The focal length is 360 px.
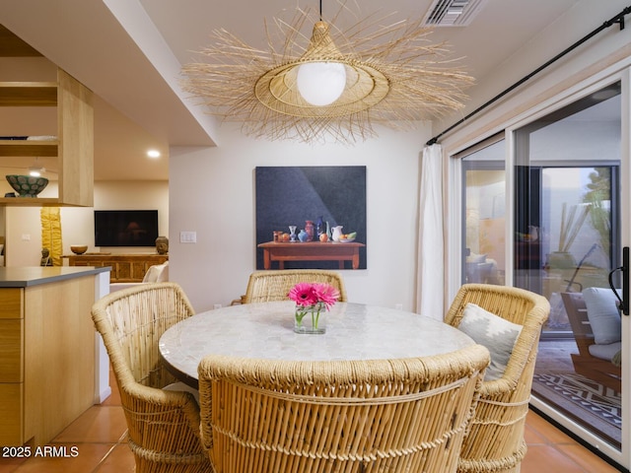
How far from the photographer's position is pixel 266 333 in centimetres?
136

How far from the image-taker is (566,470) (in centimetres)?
169

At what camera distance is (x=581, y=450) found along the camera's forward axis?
1.84m

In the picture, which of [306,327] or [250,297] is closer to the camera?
[306,327]

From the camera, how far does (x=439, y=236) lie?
3557 mm

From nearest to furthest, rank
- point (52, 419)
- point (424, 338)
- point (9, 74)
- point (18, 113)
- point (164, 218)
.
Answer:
point (424, 338), point (52, 419), point (9, 74), point (18, 113), point (164, 218)

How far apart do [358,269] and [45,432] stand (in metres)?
2.70

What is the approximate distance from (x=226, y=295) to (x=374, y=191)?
6.13 ft

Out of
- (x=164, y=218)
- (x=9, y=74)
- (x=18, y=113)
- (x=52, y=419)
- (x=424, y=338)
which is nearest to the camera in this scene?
(x=424, y=338)

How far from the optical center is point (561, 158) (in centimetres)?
214

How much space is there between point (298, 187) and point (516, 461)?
2.93m

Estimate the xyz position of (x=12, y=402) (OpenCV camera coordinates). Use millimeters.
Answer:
(-1458, 799, 1731)

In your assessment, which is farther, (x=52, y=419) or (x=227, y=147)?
(x=227, y=147)

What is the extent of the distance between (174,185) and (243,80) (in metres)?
2.64

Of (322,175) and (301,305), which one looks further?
(322,175)

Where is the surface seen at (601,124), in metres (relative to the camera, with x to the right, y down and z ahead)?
(1.49, -0.58, 1.87)

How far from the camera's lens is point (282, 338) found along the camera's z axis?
129cm

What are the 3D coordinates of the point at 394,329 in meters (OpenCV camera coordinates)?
(0.31, 0.36, 1.41)

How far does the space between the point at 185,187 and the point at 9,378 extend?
7.60ft

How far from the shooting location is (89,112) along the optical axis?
251cm

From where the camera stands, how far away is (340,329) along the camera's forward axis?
1430mm

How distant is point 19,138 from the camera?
230cm

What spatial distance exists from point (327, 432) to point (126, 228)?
7.72 m
